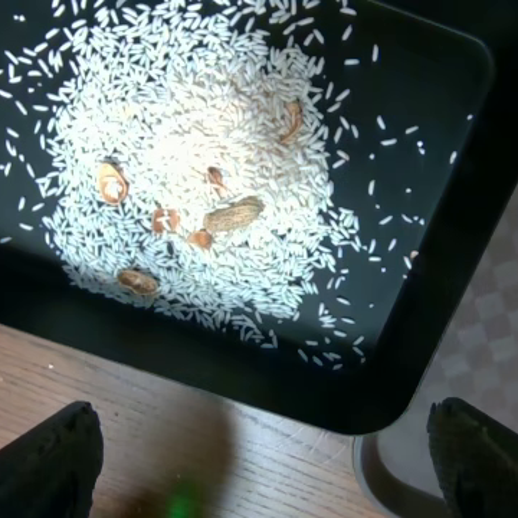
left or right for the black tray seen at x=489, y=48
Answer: right
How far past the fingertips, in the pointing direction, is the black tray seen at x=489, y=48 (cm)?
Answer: 14.2
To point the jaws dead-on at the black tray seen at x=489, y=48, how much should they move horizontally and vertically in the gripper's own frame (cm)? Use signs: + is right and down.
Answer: [9.6, -6.6]
